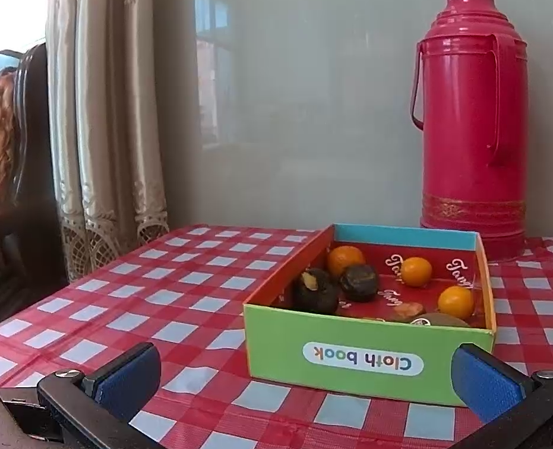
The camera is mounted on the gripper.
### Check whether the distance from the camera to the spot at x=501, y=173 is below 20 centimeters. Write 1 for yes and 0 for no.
0

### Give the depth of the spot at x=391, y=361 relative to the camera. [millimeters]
~256 millimeters

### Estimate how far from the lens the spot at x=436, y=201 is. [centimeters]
~53.5 centimeters

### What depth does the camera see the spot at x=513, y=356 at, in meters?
~0.298 meters

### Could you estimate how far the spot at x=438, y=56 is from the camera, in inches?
~19.3 inches

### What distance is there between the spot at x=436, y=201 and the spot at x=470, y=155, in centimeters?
~7.6 centimeters

